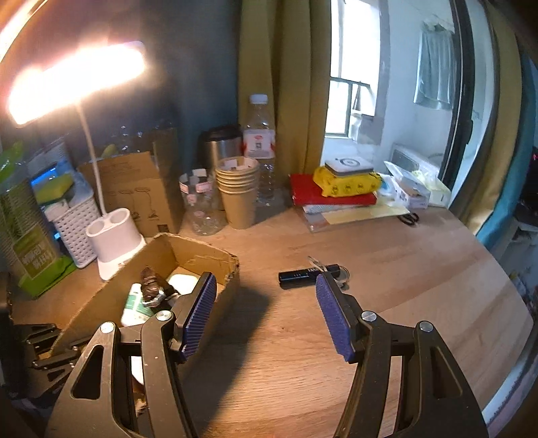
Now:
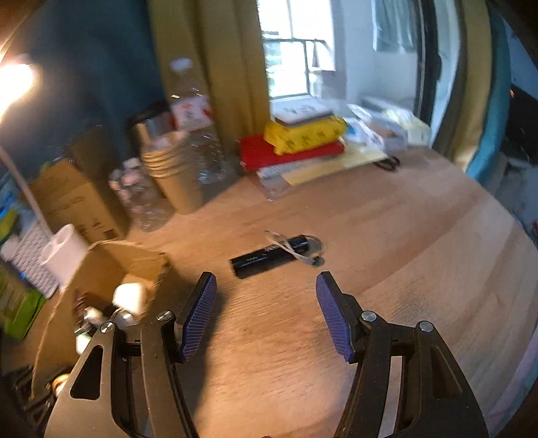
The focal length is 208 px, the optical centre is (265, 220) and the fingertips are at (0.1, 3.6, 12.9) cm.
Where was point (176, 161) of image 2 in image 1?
[245, 184]
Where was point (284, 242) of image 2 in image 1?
[323, 267]
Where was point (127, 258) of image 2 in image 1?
[190, 253]
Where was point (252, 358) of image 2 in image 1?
[285, 350]
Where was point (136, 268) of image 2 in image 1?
[192, 263]
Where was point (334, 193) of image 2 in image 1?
[363, 236]
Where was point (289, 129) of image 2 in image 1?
[336, 176]
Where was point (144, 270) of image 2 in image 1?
[200, 266]
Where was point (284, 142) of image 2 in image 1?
[330, 187]
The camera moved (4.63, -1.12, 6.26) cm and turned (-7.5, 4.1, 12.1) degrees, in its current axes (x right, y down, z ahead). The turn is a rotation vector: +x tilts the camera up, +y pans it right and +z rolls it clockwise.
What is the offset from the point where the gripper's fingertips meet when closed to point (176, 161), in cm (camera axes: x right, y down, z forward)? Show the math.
Match in image 1: (245, 184)
Lens distortion: too large to triangulate
Depth by eye ≈ 24.5 cm
Right of the camera ≈ -11.6 cm
Down from the camera ≈ -7.6 cm
Offset = (right, down, depth) - fingertips = (-11.6, -7.6, 24.5) - (0.1, 3.6, 12.9) = (-11.7, -11.2, 11.6) cm
Would closing now pinch that exact spot? no
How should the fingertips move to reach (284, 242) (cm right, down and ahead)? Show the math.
Match in image 1: (323, 267)
Lens distortion: too large to triangulate
Depth by eye ≈ 21.8 cm
Right of the camera = (x - centre x) * depth / focal length = (284 - 265) * 21.8 / 208 = 2.0 cm
Down from the camera = (y - centre y) * depth / focal length = (242 - 220) * 21.8 / 208 = 2.3 cm
Offset = (right, down, depth) - fingertips = (2.0, 2.3, 21.8) - (0.1, 3.6, 12.9) = (1.9, -1.3, 8.9) cm
Would closing now pinch that exact spot? no
